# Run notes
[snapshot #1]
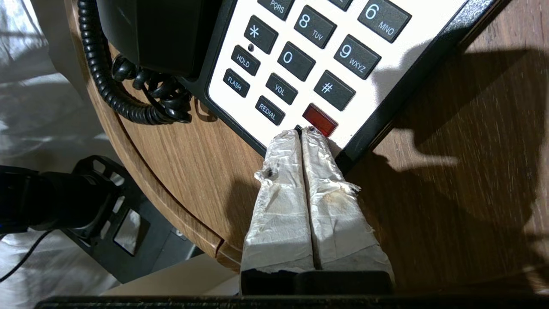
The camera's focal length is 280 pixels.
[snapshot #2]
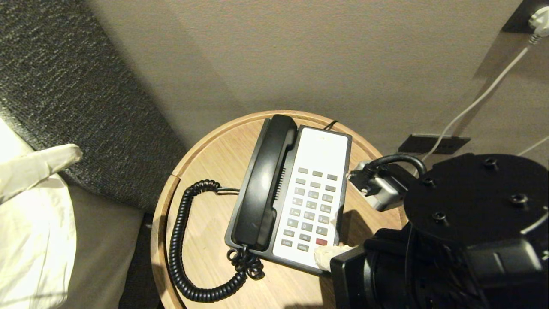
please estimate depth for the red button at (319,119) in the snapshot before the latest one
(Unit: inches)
4.8 inches
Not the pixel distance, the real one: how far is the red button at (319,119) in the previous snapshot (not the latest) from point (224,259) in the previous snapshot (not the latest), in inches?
5.9 inches
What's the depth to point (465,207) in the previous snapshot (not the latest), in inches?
5.3 inches
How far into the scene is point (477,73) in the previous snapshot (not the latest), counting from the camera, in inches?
4.5 inches
